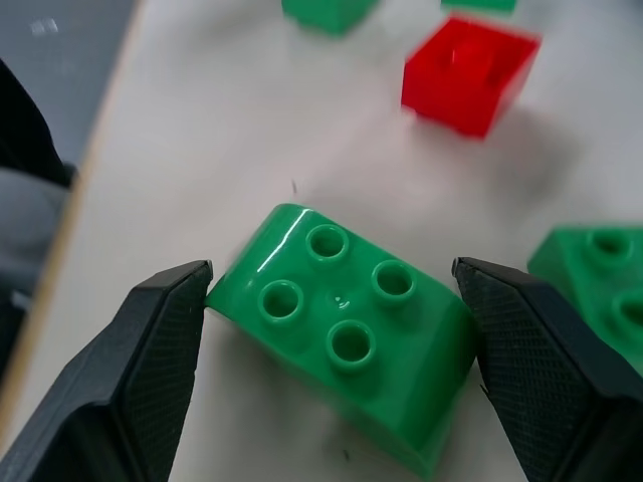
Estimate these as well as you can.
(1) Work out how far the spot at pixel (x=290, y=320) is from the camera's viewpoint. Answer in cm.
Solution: Somewhere near 8.0 centimeters.
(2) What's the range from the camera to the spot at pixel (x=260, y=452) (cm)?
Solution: That's 8.9 centimeters.
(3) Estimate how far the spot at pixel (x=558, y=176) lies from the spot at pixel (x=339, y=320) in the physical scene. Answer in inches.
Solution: About 3.6 inches, straight-line.
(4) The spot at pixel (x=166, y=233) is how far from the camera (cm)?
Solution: 12.7 centimeters or so.
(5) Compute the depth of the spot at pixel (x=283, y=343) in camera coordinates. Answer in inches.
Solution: Estimated at 3.1 inches.
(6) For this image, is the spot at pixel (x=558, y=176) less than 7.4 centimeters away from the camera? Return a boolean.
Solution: False
